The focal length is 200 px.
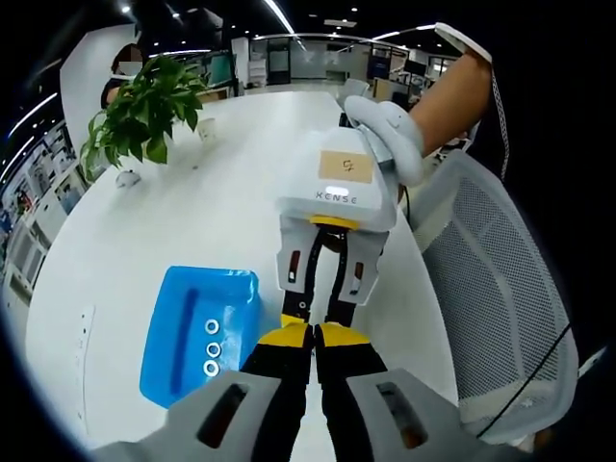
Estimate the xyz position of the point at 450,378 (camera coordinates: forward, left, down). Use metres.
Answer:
(0.156, -0.173, 0.181)

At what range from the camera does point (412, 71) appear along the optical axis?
3056mm

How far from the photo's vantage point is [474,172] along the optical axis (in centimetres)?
23.1

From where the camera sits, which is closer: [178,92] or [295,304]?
[295,304]

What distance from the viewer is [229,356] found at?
18.6 cm

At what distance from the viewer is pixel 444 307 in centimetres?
27.2

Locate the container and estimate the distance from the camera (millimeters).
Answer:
[178, 326], 196 millimeters

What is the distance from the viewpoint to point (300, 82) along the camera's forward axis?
4.924 m

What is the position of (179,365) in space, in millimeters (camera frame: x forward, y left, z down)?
(165, 158, 159)

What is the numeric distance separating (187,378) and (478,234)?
1.444ft

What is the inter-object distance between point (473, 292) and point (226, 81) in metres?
1.856

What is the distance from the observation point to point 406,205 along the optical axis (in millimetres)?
353

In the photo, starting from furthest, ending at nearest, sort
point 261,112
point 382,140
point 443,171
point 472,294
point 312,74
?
point 312,74, point 261,112, point 443,171, point 472,294, point 382,140

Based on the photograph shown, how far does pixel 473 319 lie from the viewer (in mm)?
210

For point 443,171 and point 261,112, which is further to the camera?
point 261,112

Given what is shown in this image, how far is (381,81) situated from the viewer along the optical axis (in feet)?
12.313

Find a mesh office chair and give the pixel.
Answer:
[501, 290]

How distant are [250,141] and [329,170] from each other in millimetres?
578

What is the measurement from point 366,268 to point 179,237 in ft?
1.033
